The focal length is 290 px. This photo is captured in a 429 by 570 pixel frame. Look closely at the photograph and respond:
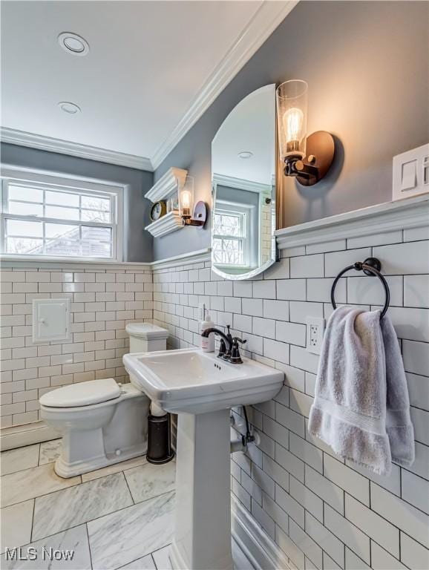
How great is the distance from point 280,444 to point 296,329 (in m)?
0.52

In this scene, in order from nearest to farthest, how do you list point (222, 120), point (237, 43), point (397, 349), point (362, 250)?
point (397, 349), point (362, 250), point (237, 43), point (222, 120)

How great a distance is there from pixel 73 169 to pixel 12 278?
1062 millimetres

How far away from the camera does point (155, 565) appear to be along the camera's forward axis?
1350mm

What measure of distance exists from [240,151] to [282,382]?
44.9 inches

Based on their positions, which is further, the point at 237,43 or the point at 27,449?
the point at 27,449

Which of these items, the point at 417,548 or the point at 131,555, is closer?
the point at 417,548

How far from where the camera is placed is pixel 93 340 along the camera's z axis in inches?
103

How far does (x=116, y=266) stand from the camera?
2725 millimetres

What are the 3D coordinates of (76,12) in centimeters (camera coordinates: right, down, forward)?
(-62, -122, 131)

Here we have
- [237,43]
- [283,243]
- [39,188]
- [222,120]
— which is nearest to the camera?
[283,243]

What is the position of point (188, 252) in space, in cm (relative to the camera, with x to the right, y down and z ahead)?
(-19, -24, 216)

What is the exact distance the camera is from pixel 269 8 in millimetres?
1256

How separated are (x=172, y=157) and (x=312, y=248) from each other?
5.79 feet

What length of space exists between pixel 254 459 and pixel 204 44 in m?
2.08

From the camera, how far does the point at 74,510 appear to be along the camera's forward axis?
1664 millimetres

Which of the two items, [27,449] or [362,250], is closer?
[362,250]

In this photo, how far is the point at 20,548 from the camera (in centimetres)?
142

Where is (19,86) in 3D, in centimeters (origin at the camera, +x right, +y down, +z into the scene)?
(-119, -121, 178)

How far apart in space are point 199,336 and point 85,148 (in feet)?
6.31

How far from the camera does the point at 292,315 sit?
1.17 metres

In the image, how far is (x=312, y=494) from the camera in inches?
43.0

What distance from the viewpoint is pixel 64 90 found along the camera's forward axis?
5.97 ft
